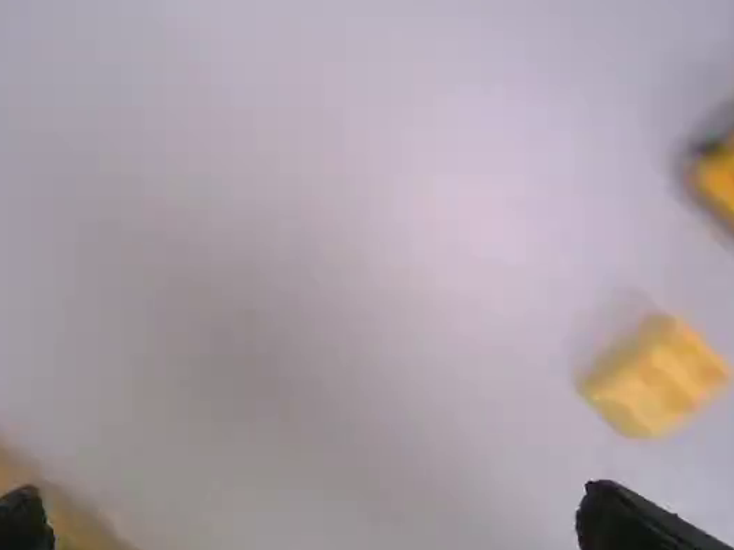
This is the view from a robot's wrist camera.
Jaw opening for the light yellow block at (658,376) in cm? 5.3 centimeters
